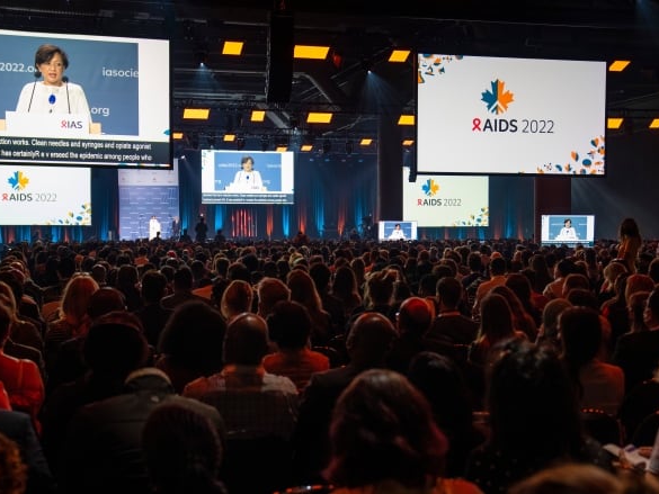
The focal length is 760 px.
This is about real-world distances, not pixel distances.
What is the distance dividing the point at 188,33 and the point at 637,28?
27.5 ft

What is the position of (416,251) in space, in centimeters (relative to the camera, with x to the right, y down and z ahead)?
(140, 7, 1227)

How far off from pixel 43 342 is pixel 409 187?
86.8 ft

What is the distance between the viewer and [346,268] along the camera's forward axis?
7001 mm

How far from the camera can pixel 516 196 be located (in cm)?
3655

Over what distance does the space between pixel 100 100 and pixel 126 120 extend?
49 centimetres

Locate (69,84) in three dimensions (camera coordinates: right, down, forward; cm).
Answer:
(-399, -249, 1145)

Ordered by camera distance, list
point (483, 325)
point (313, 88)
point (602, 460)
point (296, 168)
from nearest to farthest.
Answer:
1. point (602, 460)
2. point (483, 325)
3. point (313, 88)
4. point (296, 168)

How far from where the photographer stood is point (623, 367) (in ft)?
14.9

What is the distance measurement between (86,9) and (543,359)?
49.2ft

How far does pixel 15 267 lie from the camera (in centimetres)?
816

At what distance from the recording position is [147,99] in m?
11.8

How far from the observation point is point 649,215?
28016 mm

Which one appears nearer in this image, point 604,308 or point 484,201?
point 604,308

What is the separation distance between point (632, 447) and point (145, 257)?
11.0 meters

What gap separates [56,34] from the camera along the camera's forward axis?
11.3 meters

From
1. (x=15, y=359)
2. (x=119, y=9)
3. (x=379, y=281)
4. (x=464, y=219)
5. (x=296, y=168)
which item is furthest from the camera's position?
(x=296, y=168)

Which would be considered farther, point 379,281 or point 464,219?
point 464,219

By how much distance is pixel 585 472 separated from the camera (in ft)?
3.31

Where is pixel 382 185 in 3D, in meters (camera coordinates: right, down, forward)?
(1.57, -1.85, 22.65)

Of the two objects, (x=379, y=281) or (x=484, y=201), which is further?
(x=484, y=201)

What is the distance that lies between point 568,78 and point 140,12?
9.05m

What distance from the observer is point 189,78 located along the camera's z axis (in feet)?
82.4
